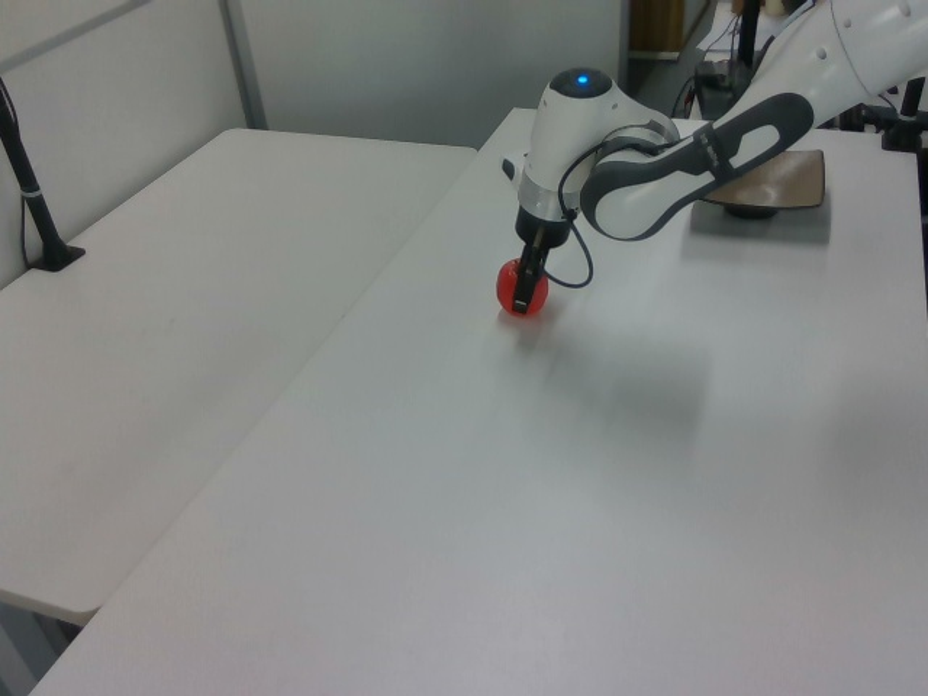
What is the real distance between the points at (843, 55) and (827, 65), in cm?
1.7
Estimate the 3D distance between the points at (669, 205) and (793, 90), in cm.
16.9
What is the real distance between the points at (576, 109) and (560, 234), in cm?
19.4
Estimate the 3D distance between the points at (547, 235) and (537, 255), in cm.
3.8
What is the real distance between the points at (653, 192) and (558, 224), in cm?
19.6
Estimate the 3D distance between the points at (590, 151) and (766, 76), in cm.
21.9
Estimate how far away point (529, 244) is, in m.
1.169
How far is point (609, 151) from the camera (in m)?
1.012
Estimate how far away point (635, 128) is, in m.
1.027
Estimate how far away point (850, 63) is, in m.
0.888
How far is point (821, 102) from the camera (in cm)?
89.6
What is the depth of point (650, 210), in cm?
97.5
